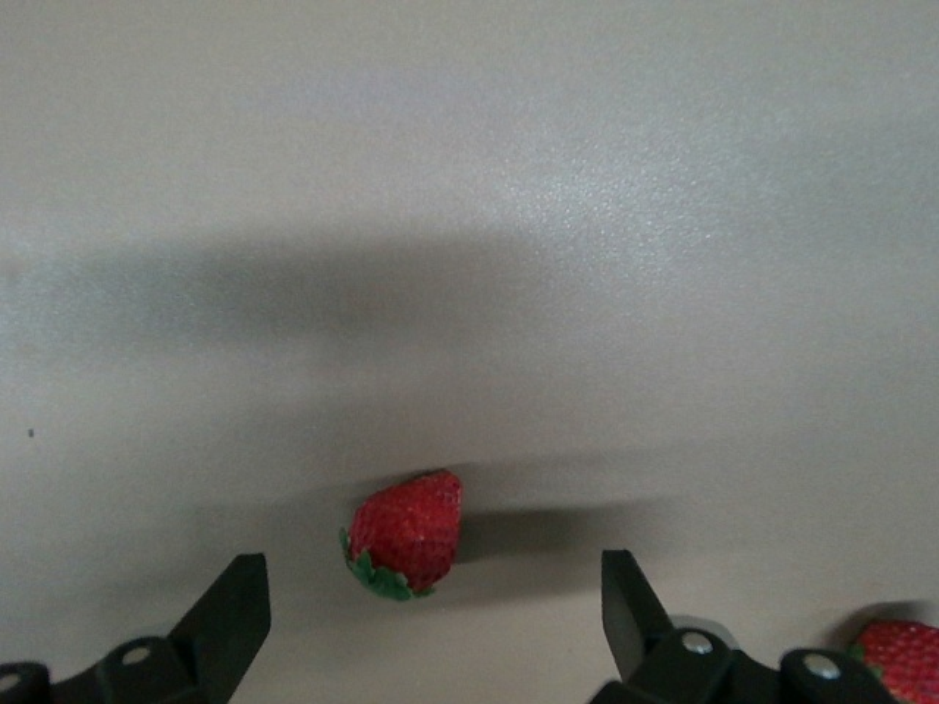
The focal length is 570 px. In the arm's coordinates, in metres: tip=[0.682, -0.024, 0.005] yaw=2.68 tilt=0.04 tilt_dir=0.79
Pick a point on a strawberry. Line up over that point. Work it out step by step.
Strawberry: at (405, 533)
Where the gripper would land: (435, 560)
Error right in the picture ≈ -0.007 m
Error up in the picture ≈ 0.012 m
Picture right, in the arm's axes = (cos(yaw), sin(yaw)) = (cos(2.68), sin(2.68)) = (-0.895, 0.445)
Picture up, in the arm's axes = (-sin(yaw), cos(yaw)) = (-0.445, -0.895)
Move = error right · picture right + error up · picture up = -0.007 · (-0.895, 0.445) + 0.012 · (-0.445, -0.895) = (0.001, -0.014) m
New position = tip + move = (0.682, -0.024) + (0.001, -0.014) = (0.683, -0.038) m
Distance to move = √(0.001² + (-0.014)²) = 0.014 m
Lined up to begin with (within 0.02 m)? 0.014 < 0.02, so yes
